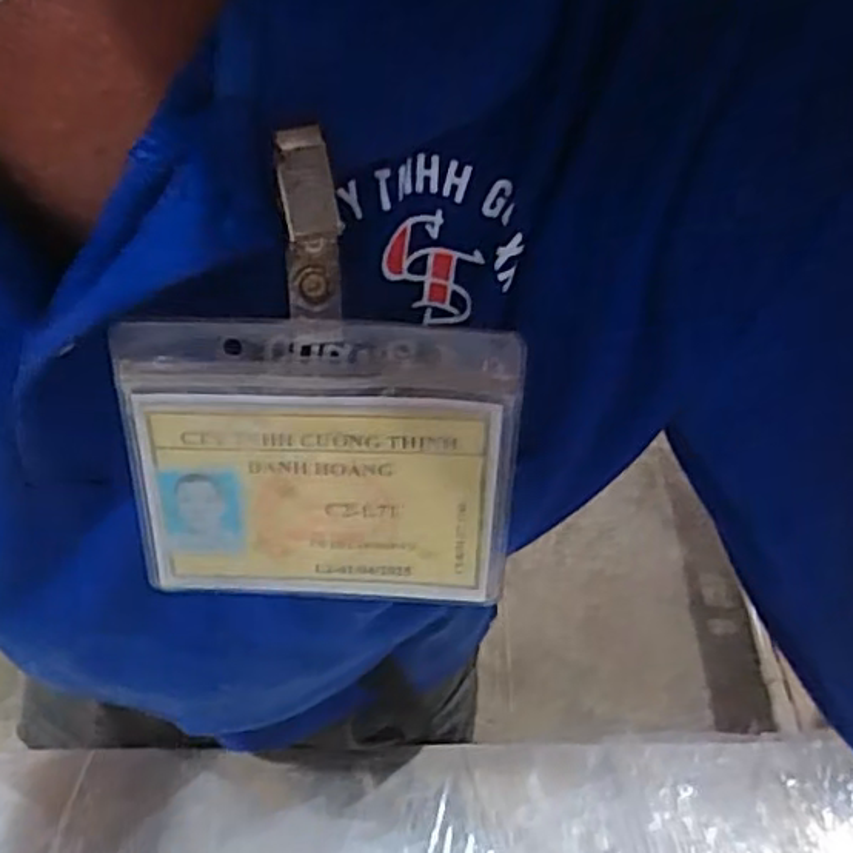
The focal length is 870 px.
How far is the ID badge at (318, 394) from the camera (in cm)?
21.3
